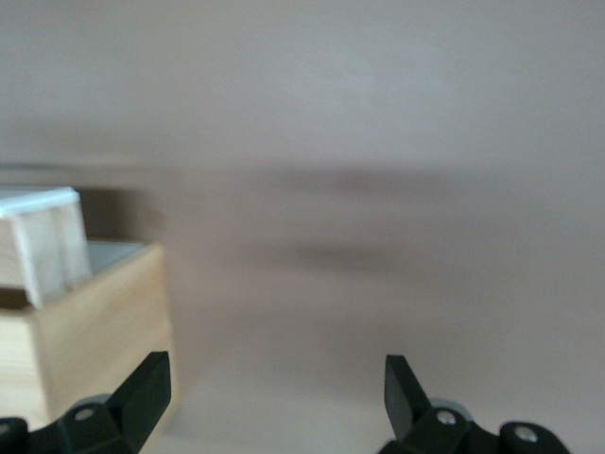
What's the distance between the gripper's fingertips and the drawer @ (37, 236), in inches? Answer: 11.5
